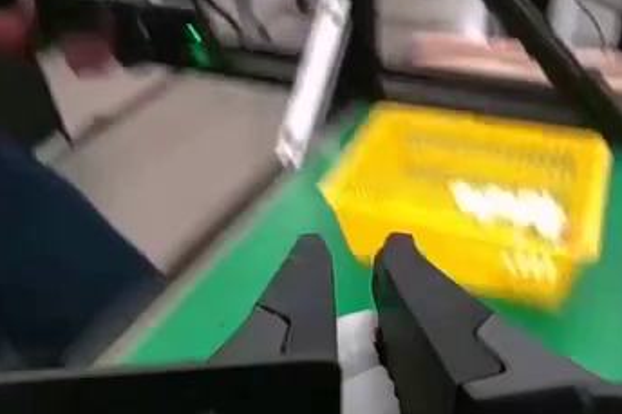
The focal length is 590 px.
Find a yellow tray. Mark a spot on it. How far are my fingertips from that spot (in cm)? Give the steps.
Where the fingertips would meet: at (373, 263), depth ≈ 10.9 cm
Yellow tray: at (422, 149), depth ≈ 41.6 cm
Ahead = object depth - fingertip depth = 41.6 - 10.9 = 30.7 cm
Right of the fingertips ≈ 6.4 cm
Down from the fingertips ≈ -2.9 cm
Total distance = √(ahead² + right² + down²) = √(30.7² + 6.4² + (-2.9)²) = 31.5 cm
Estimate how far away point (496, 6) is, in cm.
42.6
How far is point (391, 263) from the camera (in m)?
0.096
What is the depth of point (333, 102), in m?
0.537
